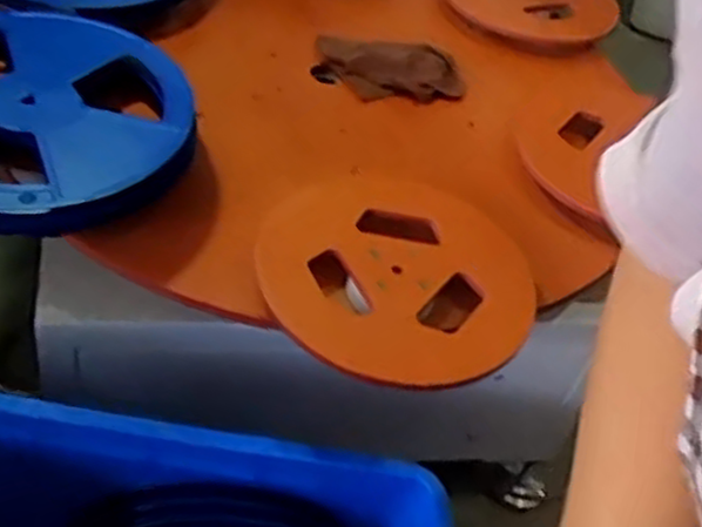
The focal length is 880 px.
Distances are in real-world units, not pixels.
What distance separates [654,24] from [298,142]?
1.52m

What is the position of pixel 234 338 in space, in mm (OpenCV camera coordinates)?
(-128, 82, 956)

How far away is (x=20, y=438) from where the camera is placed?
0.76m

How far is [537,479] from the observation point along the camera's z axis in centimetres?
130.9

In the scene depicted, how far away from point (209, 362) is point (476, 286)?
0.31m

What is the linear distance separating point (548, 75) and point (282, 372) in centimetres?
52.6

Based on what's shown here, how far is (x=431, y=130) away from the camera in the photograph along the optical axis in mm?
1066

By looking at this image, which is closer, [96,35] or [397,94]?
[96,35]

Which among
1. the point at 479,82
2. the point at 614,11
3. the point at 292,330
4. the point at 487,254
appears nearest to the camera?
the point at 292,330

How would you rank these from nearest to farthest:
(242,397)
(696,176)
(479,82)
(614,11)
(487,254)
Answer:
1. (696,176)
2. (487,254)
3. (242,397)
4. (479,82)
5. (614,11)

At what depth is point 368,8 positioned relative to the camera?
47.28 inches

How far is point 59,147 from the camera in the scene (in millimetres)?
821

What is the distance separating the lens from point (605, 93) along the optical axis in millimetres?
1176

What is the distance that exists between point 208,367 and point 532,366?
382mm

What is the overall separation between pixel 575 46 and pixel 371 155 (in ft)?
1.31

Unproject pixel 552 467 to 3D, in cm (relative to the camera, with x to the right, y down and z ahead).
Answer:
(29.9, 30.4, 131.9)

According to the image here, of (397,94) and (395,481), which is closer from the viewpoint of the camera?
(395,481)

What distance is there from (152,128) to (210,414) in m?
0.34

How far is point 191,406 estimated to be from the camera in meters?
0.99

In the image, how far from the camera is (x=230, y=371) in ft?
3.22

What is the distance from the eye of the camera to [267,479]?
0.85 meters

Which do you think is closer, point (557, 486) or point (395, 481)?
point (395, 481)

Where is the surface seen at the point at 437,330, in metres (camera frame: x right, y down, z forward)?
(0.082, 0.064, 0.841)
